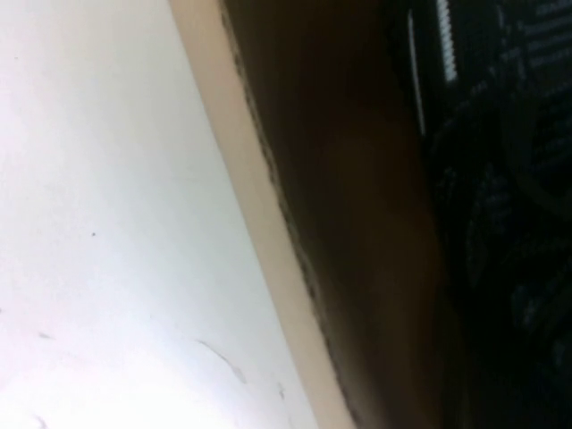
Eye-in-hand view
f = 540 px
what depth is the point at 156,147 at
20.5cm

